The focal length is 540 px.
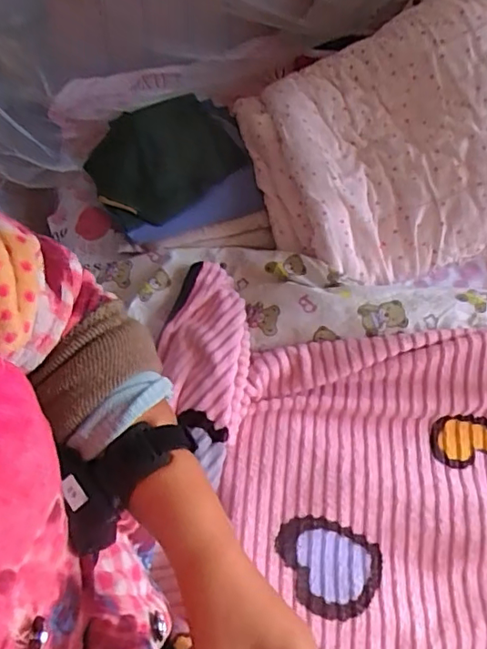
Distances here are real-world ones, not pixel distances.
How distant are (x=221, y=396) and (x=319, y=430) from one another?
0.173 meters

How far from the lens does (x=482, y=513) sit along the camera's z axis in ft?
2.608

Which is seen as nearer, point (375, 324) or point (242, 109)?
point (375, 324)

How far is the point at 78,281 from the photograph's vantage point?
1.339ft

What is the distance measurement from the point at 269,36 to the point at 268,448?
981 millimetres

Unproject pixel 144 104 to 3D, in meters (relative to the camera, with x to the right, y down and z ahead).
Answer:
(-0.204, -0.453, 1.092)

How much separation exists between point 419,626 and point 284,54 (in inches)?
48.16

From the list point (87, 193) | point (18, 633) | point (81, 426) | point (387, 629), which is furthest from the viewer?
point (87, 193)

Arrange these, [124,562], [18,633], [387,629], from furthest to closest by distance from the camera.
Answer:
[387,629], [124,562], [18,633]

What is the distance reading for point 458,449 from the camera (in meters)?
0.867

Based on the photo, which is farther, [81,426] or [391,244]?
[391,244]

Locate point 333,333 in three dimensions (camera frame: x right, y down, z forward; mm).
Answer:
(146, 14, 889)

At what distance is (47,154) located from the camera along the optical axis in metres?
1.016

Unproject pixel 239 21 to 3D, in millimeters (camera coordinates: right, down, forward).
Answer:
(-8, -636, 1115)

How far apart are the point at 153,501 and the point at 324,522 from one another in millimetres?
506

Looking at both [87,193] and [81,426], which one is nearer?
[81,426]

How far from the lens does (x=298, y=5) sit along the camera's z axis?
44.86 inches

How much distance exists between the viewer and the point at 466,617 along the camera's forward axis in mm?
762

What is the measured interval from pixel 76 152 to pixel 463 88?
0.787 meters

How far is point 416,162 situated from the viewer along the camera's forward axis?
3.041ft

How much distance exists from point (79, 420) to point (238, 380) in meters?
0.475

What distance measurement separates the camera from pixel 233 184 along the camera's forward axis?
3.373 ft

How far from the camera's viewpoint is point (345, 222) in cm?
92.7
